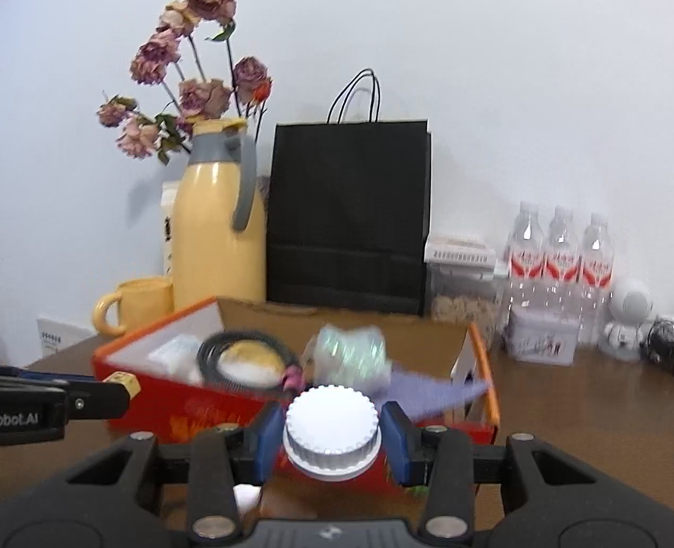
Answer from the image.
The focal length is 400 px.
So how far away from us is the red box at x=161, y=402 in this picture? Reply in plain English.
27.4 cm, roughly.

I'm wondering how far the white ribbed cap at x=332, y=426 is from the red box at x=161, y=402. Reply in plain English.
Close to 20.5 cm.

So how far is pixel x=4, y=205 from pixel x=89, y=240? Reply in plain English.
Close to 60.5 cm.

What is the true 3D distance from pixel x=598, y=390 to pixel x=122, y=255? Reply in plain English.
The distance is about 101.7 cm.

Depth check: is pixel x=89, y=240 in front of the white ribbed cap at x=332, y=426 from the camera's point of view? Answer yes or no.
No.

